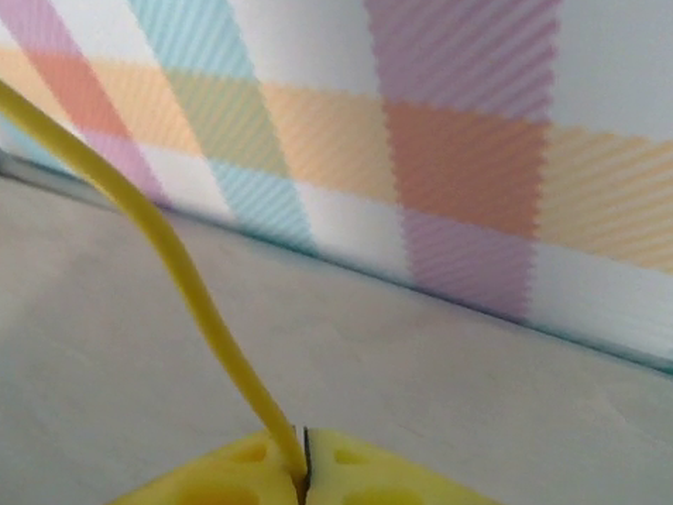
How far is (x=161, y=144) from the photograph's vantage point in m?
0.47

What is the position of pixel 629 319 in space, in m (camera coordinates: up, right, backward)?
(-0.041, 0.177, -0.350)

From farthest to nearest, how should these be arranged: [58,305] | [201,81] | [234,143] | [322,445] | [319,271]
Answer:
[58,305], [319,271], [234,143], [201,81], [322,445]

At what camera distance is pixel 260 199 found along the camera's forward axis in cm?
45.9

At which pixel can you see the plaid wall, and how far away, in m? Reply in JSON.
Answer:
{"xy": [481, 92], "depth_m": 0.274}

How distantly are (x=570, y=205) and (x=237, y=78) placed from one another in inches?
8.38

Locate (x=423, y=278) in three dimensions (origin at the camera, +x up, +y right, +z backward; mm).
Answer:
(-20, 66, -428)

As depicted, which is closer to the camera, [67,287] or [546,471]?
[546,471]

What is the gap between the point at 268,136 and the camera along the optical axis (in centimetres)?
38.5

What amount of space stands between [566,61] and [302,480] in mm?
226

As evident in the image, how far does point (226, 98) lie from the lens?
0.38 meters

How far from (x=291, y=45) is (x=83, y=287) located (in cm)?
32.2

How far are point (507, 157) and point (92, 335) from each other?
0.36m

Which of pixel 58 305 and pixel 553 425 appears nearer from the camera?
pixel 553 425

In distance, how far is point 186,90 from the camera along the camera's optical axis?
0.39m

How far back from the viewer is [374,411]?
37.5 cm

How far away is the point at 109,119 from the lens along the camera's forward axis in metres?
0.48

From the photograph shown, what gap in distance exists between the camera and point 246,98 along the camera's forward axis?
36.5 centimetres

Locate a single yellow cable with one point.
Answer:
(171, 261)
